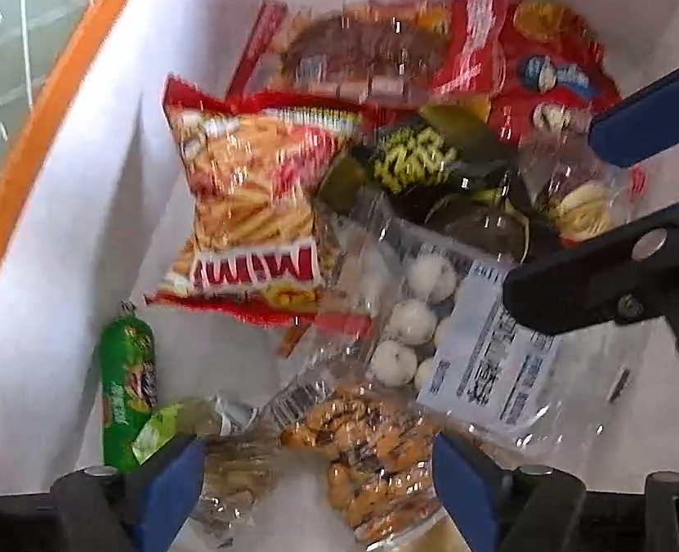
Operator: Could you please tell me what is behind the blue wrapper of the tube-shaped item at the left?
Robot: The tube's wrapper is green, not blue.
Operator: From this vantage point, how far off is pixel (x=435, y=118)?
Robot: 22.7 centimeters
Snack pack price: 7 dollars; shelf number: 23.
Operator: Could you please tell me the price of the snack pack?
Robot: The snack pack costs 7 dollars.
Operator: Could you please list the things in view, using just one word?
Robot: Snacks
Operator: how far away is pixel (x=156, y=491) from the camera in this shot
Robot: 10.1 centimeters
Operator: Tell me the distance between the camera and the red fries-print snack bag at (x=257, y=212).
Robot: 19.9 centimeters
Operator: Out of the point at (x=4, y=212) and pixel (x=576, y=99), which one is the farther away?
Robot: pixel (x=576, y=99)
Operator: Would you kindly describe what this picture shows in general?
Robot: Several packaged foods lie in a white container with an orange edge, with black and blue gripper parts reaching into view.
